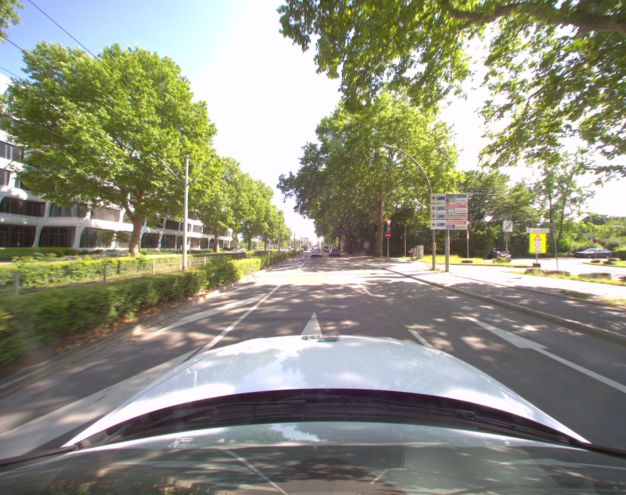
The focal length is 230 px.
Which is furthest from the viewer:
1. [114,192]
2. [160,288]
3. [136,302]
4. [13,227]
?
[13,227]

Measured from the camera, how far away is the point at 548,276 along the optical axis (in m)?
10.9

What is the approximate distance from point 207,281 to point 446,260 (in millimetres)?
22745

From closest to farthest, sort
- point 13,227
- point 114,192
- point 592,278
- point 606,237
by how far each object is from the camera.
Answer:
1. point 592,278
2. point 114,192
3. point 13,227
4. point 606,237

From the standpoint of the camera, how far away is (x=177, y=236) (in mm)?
57941

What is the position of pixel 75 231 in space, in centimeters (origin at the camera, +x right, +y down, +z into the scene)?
(-3496, -208, 3382)

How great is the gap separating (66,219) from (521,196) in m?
64.6

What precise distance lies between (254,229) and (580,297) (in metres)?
75.3

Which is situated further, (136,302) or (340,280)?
(340,280)

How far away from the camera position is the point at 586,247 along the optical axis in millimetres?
39050

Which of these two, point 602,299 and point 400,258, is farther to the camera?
point 400,258

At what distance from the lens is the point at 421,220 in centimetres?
2904

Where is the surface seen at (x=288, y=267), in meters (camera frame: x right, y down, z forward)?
(-2.43, 1.73, 19.38)

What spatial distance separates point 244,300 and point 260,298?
56cm

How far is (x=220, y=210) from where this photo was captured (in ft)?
149

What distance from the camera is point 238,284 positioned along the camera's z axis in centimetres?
1028

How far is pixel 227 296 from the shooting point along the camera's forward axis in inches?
307

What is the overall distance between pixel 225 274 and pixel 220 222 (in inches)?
1517

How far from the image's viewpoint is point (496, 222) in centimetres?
3665

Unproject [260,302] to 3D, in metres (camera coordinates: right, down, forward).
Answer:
(-1.62, 1.59, 6.69)

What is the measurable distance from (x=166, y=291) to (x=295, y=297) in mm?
3429

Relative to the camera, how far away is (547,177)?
1671 inches

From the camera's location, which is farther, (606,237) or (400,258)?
(606,237)
